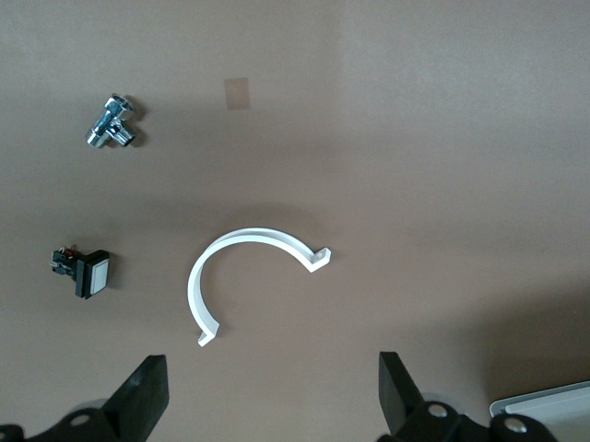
the depth at the white-capped switch?
It's about 0.400 m away.
Any white curved clip in view?
Yes
what is distance between the spot at 377,241 and the metal fitting located at 113,122
Somewhere around 0.301 m.
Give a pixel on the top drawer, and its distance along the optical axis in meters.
This photo doesn't show any top drawer.
